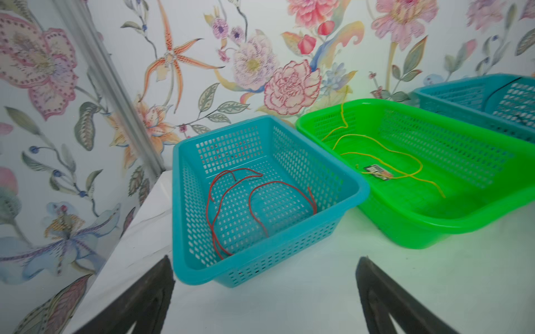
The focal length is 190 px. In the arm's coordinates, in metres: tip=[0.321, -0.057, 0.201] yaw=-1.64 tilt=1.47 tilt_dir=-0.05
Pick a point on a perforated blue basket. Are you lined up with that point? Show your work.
Perforated blue basket: pixel (259, 144)
Where the gripper would land if lowered straight down: below the picture
Offset right in the picture ≈ -0.036 m
Offset up in the picture ≈ 0.413 m
Picture right, in the arm's axes = (cos(yaw), sin(yaw)) = (cos(-1.64), sin(-1.64)) = (-0.069, -0.998)
Picture up, in the arm's axes = (-sin(yaw), cos(yaw)) = (0.998, -0.069)
Move = offset right × picture right + offset up × picture up = -0.036 × (-0.069, -0.998) + 0.413 × (0.998, -0.069) = (0.415, 0.007) m
New position = tip + move = (0.321, -0.057) + (0.415, 0.007) = (0.736, -0.050) m
Length of the move = √(0.415² + 0.007²) = 0.415 m
Lined up (within 0.02 m)? 0.415 ≥ 0.02, so no
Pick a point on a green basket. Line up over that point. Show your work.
Green basket: pixel (478, 162)
Where the gripper would land if lowered straight down: below the picture
Offset right in the picture ≈ 0.359 m
Offset up in the picture ≈ 0.223 m
Picture right, in the arm's axes = (cos(yaw), sin(yaw)) = (cos(-1.64), sin(-1.64)) = (-0.069, -0.998)
Picture up, in the arm's axes = (-sin(yaw), cos(yaw)) = (0.998, -0.069)
Move = offset right × picture right + offset up × picture up = 0.359 × (-0.069, -0.998) + 0.223 × (0.998, -0.069) = (0.198, -0.374) m
New position = tip + move = (0.321, -0.057) + (0.198, -0.374) = (0.519, -0.431) m
Length of the move = √(0.198² + (-0.374)²) = 0.423 m
Lined up before moving (within 0.02 m)? 0.423 ≥ 0.02, so no
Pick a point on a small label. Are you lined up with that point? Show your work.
Small label: pixel (383, 174)
Where the gripper would land if lowered straight down: below the picture
Offset right in the picture ≈ 0.234 m
Offset up in the picture ≈ 0.275 m
Picture right, in the arm's axes = (cos(yaw), sin(yaw)) = (cos(-1.64), sin(-1.64)) = (-0.069, -0.998)
Picture up, in the arm's axes = (-sin(yaw), cos(yaw)) = (0.998, -0.069)
Move = offset right × picture right + offset up × picture up = 0.234 × (-0.069, -0.998) + 0.275 × (0.998, -0.069) = (0.258, -0.253) m
New position = tip + move = (0.321, -0.057) + (0.258, -0.253) = (0.579, -0.310) m
Length of the move = √(0.258² + (-0.253)²) = 0.361 m
Lined up (within 0.02 m)? 0.361 ≥ 0.02, so no
